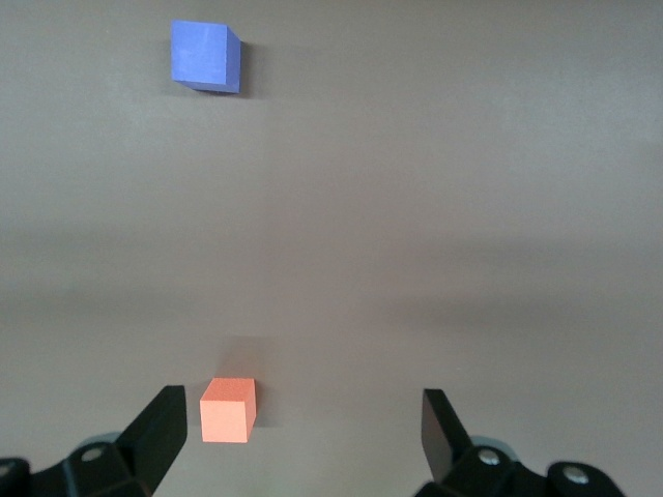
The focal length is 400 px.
How far off is point <93, 40> from whoever took this picture, in cm? Use a full sentence. The distance between the camera and point <93, 40> comes out to 47.9 centimetres.
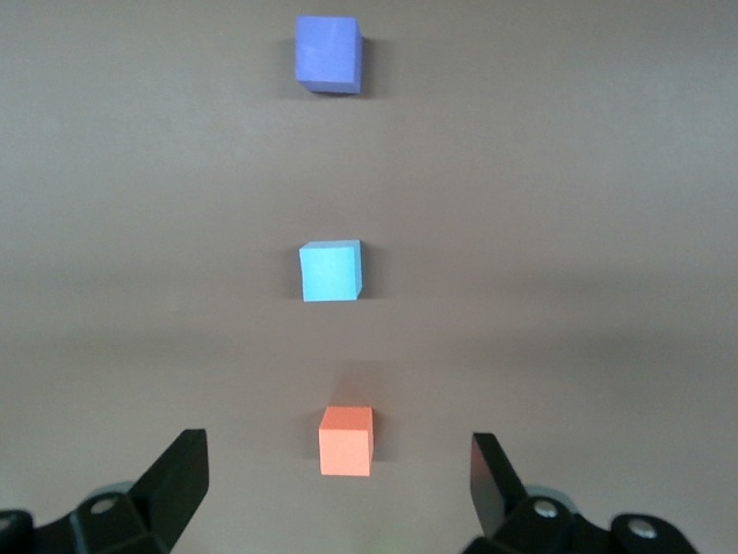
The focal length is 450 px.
How far off is point <462, 311> from whoever took this picture, in cm? Use a full sentence. The distance between the camera and point <462, 311> comes out to 55.5 centimetres.
